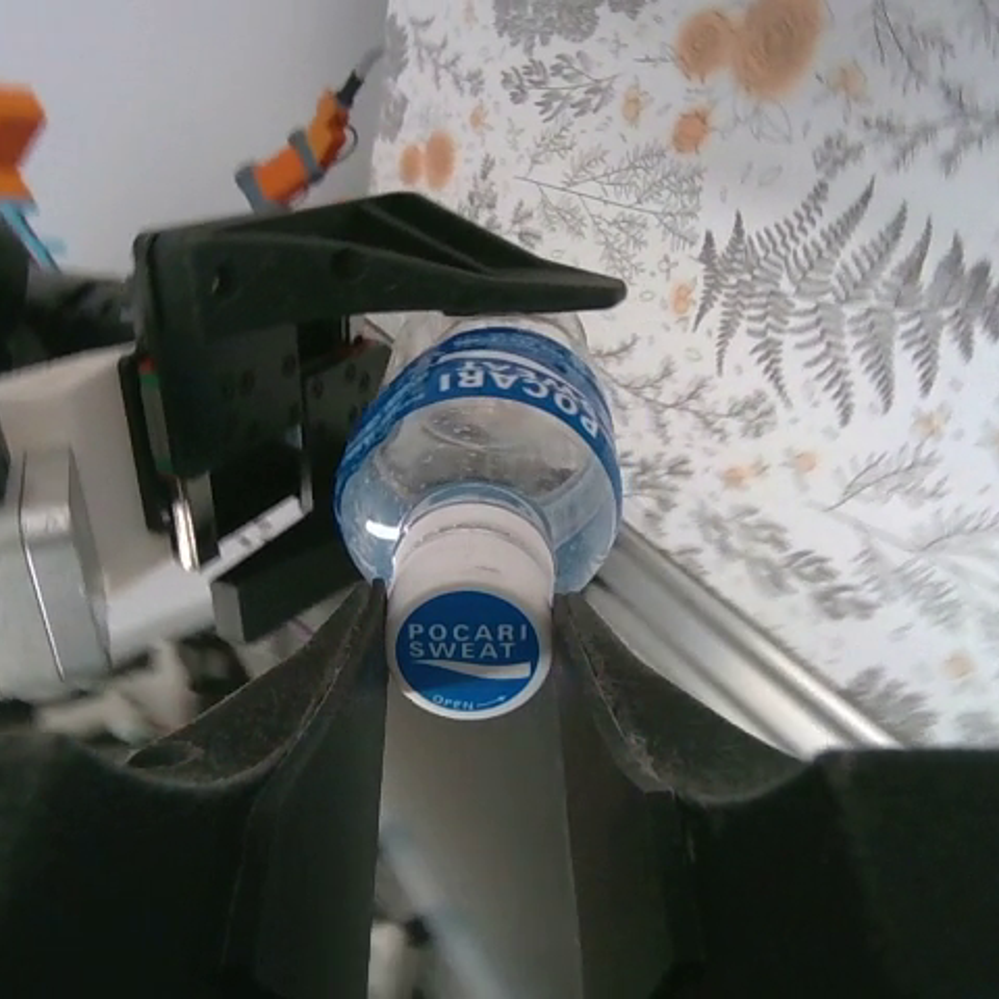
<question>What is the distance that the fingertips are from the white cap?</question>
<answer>~1.8 cm</answer>
